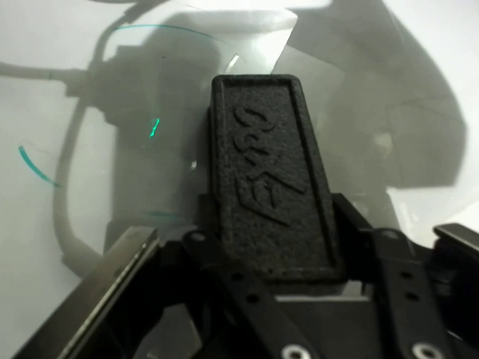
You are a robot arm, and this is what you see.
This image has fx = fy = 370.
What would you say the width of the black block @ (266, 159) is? 0.048 metres
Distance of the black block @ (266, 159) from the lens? 0.162 metres
